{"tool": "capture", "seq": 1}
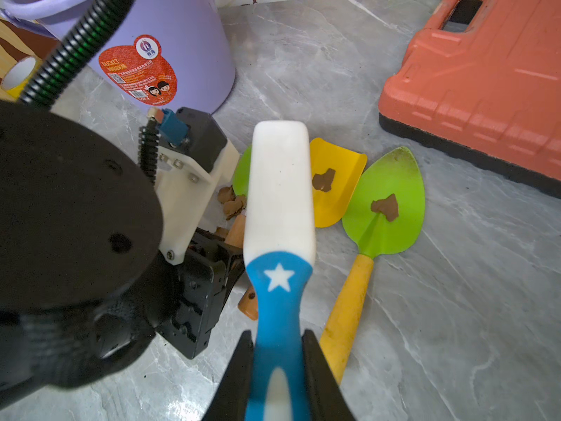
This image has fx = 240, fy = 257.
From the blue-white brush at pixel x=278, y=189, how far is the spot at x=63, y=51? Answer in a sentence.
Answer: My estimate is 10 cm.
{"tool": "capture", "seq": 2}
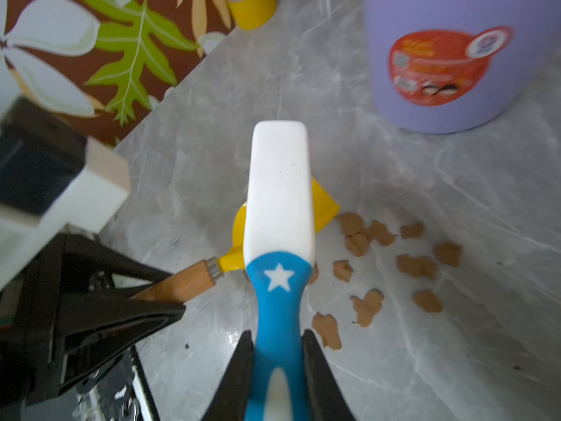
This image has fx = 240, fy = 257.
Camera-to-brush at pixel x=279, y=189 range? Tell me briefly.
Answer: About 12 cm.
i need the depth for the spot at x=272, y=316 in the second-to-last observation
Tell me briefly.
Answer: Somewhere near 9 cm.
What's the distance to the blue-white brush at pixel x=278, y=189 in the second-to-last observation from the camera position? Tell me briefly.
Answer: About 12 cm.
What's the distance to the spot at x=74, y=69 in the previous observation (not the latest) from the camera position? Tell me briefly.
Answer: About 9 cm.
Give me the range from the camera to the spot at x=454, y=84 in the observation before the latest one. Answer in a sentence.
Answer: I'd estimate 22 cm.
